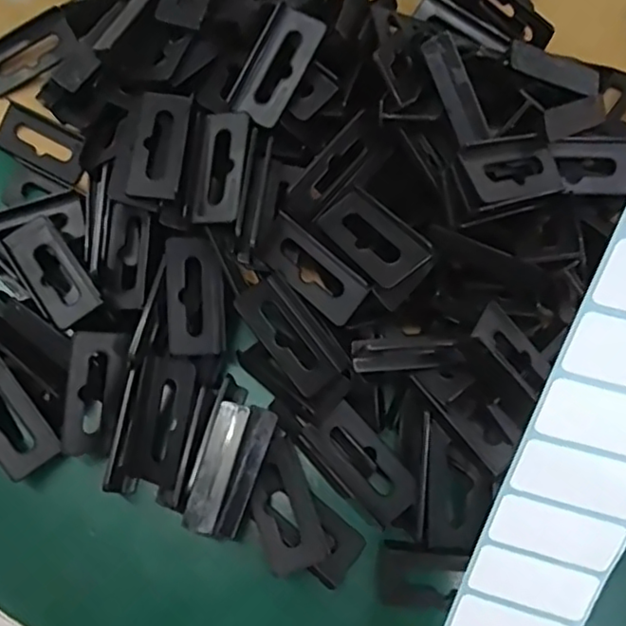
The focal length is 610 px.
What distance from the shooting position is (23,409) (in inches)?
9.64

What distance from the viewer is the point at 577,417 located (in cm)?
14.1

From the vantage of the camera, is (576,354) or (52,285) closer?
(576,354)

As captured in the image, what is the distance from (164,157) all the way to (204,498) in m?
0.13

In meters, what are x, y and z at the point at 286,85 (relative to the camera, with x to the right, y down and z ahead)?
(-0.011, -0.092, 0.246)

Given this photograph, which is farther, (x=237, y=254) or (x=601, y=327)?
(x=237, y=254)

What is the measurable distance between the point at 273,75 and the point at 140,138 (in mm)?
60

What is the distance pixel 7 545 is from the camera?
247 mm

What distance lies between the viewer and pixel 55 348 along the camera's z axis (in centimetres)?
23.5

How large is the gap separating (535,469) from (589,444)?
14 millimetres

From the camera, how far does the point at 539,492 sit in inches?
5.93

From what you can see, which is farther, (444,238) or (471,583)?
(444,238)

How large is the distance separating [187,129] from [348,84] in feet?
0.22

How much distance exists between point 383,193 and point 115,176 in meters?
0.11

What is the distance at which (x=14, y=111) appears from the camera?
27.8 cm

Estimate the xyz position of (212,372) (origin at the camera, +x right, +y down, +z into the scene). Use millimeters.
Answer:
(-40, 24, 247)

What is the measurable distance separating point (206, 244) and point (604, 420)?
163 millimetres

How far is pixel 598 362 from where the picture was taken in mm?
135

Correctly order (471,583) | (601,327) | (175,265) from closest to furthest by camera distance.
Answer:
1. (601,327)
2. (471,583)
3. (175,265)

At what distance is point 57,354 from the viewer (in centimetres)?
23.3

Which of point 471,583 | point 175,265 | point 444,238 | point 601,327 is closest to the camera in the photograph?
point 601,327

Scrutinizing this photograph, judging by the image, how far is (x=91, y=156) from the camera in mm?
253

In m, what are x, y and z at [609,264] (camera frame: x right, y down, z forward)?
(0.060, -0.010, 0.124)
